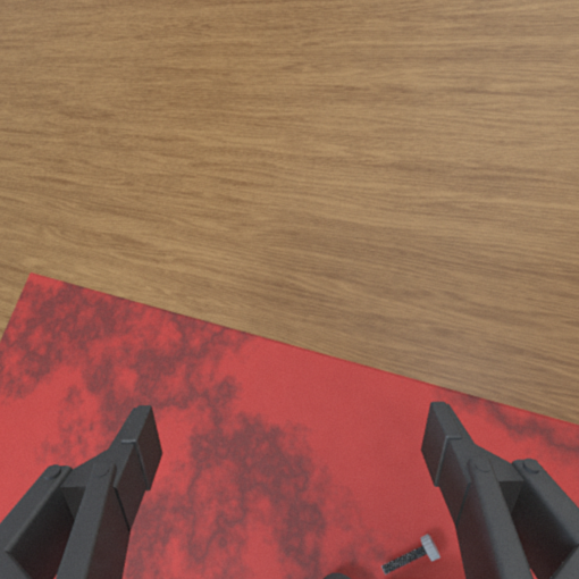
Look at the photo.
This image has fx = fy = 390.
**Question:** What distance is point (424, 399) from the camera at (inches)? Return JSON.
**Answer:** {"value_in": 11.7}

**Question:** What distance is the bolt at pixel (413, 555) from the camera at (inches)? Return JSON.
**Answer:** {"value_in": 10.4}

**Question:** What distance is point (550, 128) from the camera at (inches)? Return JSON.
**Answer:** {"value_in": 39.3}

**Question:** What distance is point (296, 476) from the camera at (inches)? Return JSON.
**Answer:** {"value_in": 12.2}

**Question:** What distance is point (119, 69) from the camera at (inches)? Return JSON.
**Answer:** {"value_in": 61.4}

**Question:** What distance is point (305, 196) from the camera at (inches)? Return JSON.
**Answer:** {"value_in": 45.3}

